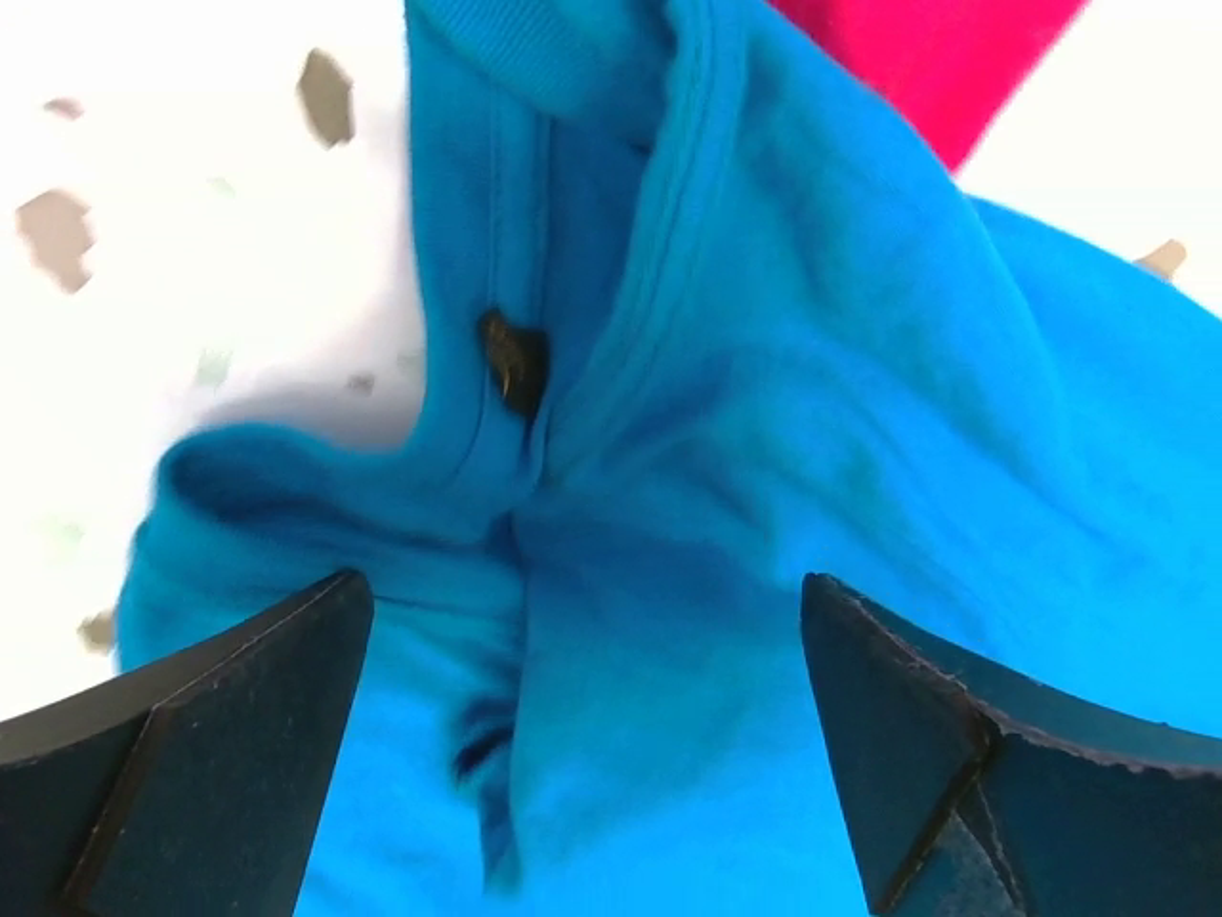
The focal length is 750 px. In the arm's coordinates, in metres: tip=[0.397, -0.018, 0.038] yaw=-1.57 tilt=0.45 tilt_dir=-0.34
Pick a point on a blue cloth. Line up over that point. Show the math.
Blue cloth: pixel (829, 363)
Where the gripper would land: (575, 555)
Offset right in the image ≈ 0.050 m
Offset up in the image ≈ 0.042 m
Image right, in the arm's axes = (cos(yaw), sin(yaw)) = (cos(-1.57), sin(-1.57)) = (0.001, -1.000)
Image up, in the arm's axes = (-sin(yaw), cos(yaw)) = (1.000, 0.001)
Move = offset right * image right + offset up * image up = 0.050 * (0.001, -1.000) + 0.042 * (1.000, 0.001) = (0.042, -0.050) m
Goal = tip + move = (0.397, -0.018) + (0.042, -0.050) = (0.439, -0.068) m
Distance to move = sqrt(0.042^2 + (-0.050)^2) = 0.065 m
Lined up before moving (within 0.02 m)? 0.065 >= 0.02, so no
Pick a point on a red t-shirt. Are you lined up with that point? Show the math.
Red t-shirt: pixel (948, 62)
Where the gripper would land: (575, 555)
Offset right in the image ≈ 0.054 m
Offset up in the image ≈ 0.093 m
Image right, in the arm's axes = (cos(yaw), sin(yaw)) = (cos(-1.57), sin(-1.57)) = (0.001, -1.000)
Image up, in the arm's axes = (-sin(yaw), cos(yaw)) = (1.000, 0.001)
Move = offset right * image right + offset up * image up = 0.054 * (0.001, -1.000) + 0.093 * (1.000, 0.001) = (0.093, -0.054) m
Goal = tip + move = (0.397, -0.018) + (0.093, -0.054) = (0.490, -0.072) m
Distance to move = sqrt(0.093^2 + (-0.054)^2) = 0.108 m
Lined up (within 0.02 m)? 0.108 >= 0.02, so no
